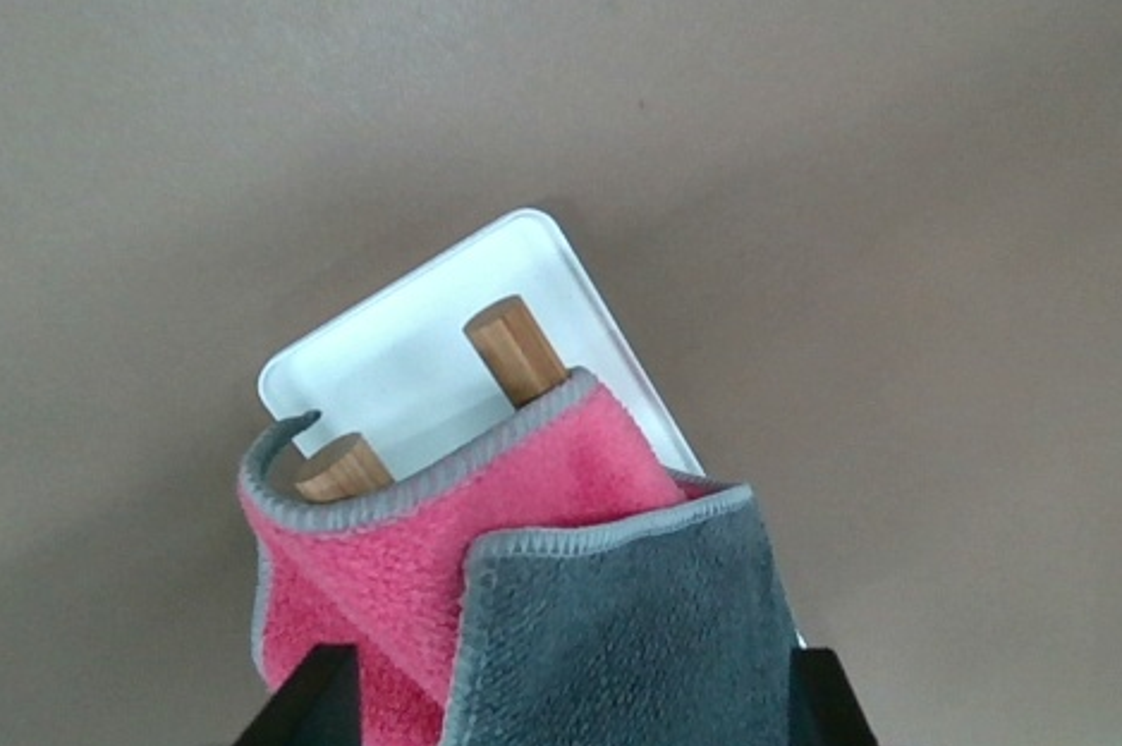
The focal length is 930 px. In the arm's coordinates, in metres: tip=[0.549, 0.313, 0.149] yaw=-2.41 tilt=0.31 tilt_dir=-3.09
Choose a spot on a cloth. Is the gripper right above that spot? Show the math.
Cloth: at (627, 680)
Where the gripper would land: (559, 627)
Gap right in the picture ≈ 0.014 m
Gap up in the picture ≈ -0.018 m
Picture right, in the arm's axes = (cos(yaw), sin(yaw)) = (cos(-2.41), sin(-2.41)) = (-0.744, -0.668)
Picture up, in the arm's axes = (-sin(yaw), cos(yaw)) = (0.668, -0.744)
Move = gap right × picture right + gap up × picture up = 0.014 × (-0.744, -0.668) + (-0.018) × (0.668, -0.744) = (-0.022, 0.004) m
New position = tip + move = (0.549, 0.313) + (-0.022, 0.004) = (0.527, 0.317) m
Length of the move = √((-0.022)² + 0.004²) = 0.022 m
Lined up (within 0.02 m)? 0.022 ≥ 0.02, so no
